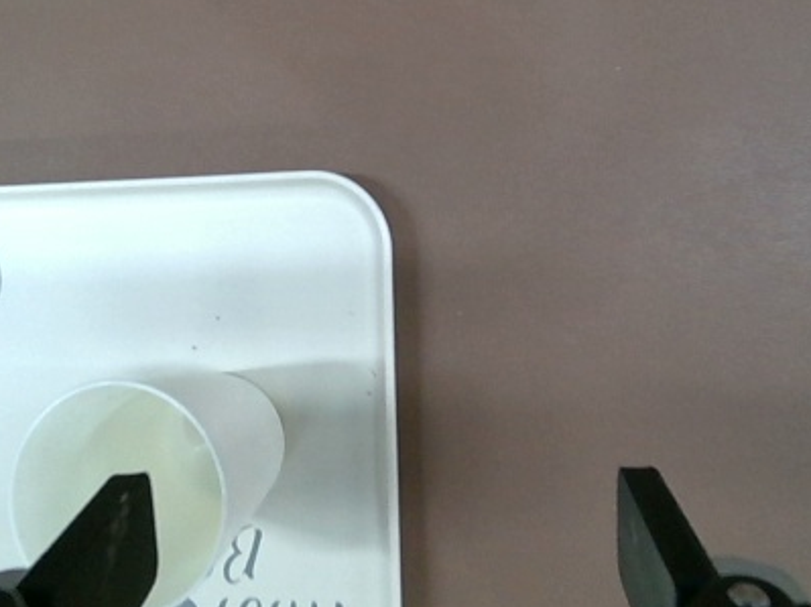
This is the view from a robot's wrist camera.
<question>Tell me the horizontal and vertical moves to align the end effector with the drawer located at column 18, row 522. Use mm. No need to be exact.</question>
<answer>Drawer not found</answer>
